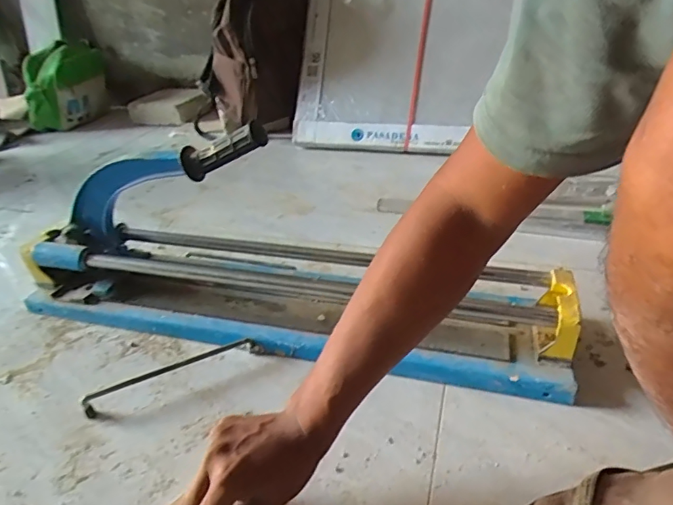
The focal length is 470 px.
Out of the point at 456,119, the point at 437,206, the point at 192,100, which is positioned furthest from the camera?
the point at 192,100

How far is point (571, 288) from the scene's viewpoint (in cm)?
57.6

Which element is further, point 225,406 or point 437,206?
point 225,406

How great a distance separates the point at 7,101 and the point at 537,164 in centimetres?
234.3

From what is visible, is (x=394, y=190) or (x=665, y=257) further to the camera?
(x=394, y=190)

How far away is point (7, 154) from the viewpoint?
1.56 meters

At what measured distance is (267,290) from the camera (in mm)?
729

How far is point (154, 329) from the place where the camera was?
27.27 inches

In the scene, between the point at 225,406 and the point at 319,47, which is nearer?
the point at 225,406

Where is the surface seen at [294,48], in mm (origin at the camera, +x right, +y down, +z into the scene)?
(-114, -559, 1301)

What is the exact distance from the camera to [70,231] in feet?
2.39

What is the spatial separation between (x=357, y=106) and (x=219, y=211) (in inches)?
19.63

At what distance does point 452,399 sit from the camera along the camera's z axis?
1.850 ft

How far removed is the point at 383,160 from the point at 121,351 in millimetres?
813

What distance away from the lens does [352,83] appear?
4.269 feet

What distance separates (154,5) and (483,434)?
6.371 ft

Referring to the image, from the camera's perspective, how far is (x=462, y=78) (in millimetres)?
1240

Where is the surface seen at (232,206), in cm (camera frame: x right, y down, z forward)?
(-23.8, -10.6, 108.7)

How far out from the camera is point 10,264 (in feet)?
3.00

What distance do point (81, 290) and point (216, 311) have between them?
231mm

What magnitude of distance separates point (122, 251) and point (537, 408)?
0.65 m

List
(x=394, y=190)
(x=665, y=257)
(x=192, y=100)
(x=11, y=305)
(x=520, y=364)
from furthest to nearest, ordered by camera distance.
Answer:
(x=192, y=100), (x=394, y=190), (x=11, y=305), (x=520, y=364), (x=665, y=257)

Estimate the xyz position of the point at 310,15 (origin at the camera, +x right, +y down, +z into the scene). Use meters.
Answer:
(-0.070, -0.641, 1.283)
